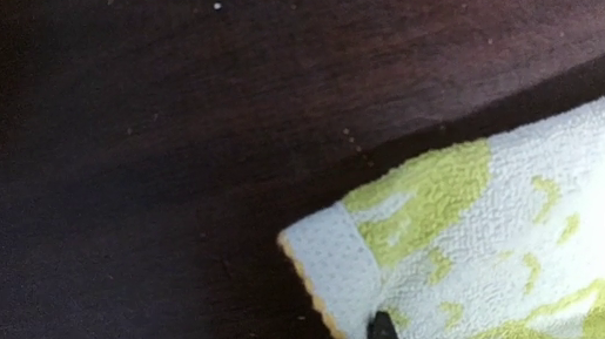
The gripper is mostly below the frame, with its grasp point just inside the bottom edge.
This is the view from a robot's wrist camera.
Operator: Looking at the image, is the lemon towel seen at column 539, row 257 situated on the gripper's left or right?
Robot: right
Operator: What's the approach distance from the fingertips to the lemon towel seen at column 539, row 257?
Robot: 6 millimeters
